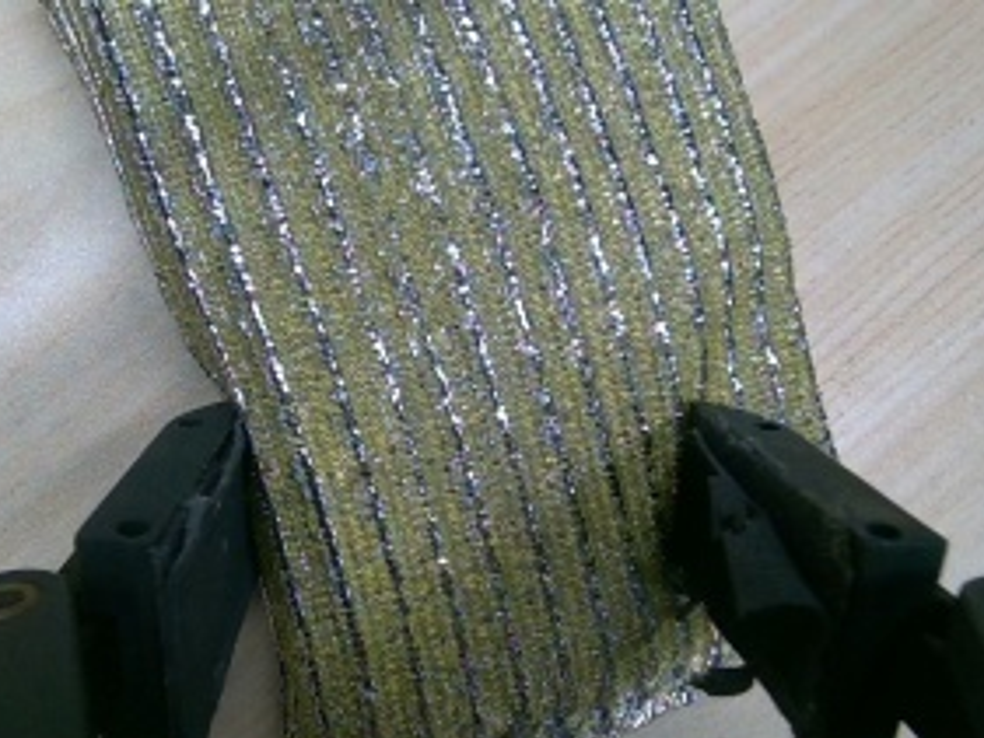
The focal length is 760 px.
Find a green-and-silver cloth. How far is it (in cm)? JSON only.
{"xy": [449, 183], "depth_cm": 9.0}
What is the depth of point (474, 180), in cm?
9.0
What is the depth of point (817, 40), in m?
0.128
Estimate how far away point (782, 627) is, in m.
0.071
